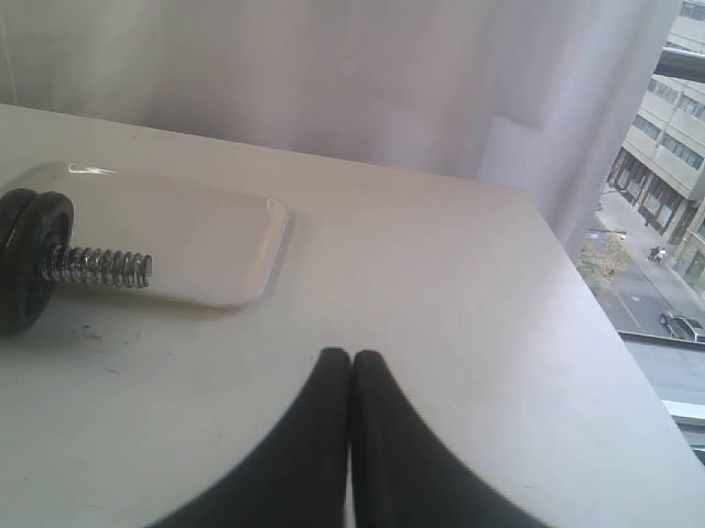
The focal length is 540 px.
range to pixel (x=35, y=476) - 11.3 inches
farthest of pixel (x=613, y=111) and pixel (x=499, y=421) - pixel (x=613, y=111)
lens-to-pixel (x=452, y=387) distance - 15.3 inches
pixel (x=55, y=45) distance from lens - 29.2 inches
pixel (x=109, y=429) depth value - 12.5 inches
